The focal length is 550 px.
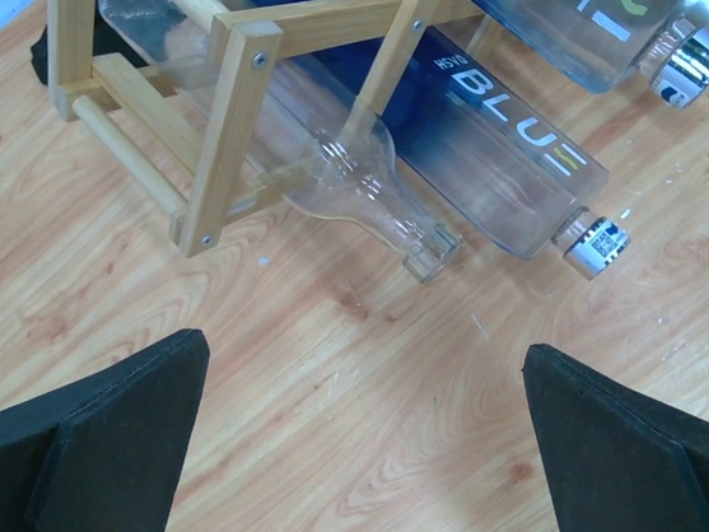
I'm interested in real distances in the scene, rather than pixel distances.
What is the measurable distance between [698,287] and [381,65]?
0.27m

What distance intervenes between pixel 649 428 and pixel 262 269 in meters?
0.38

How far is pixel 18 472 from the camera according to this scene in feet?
0.23

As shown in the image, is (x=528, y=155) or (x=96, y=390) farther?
(x=528, y=155)

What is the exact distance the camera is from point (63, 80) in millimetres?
299

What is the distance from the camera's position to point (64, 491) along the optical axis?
8.1 cm

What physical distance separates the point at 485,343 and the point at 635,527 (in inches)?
12.46

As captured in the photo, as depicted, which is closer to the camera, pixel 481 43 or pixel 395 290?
pixel 481 43

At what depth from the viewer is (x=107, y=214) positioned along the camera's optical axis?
475 millimetres

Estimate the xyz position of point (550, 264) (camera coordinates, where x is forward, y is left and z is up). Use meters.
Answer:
(0.395, -0.142, 0.001)

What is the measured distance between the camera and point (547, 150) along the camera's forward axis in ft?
1.03

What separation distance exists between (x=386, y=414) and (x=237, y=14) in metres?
0.29

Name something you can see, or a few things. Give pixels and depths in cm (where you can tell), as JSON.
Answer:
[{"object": "clear bottle", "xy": [357, 190]}, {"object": "blue-labelled bottle", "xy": [505, 139], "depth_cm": 31.4}]

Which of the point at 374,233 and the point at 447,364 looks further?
the point at 447,364

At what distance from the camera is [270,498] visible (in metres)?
0.41

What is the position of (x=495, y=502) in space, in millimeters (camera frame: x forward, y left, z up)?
(377, -99, -165)

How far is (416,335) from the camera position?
0.41 meters

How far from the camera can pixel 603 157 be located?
0.40 meters
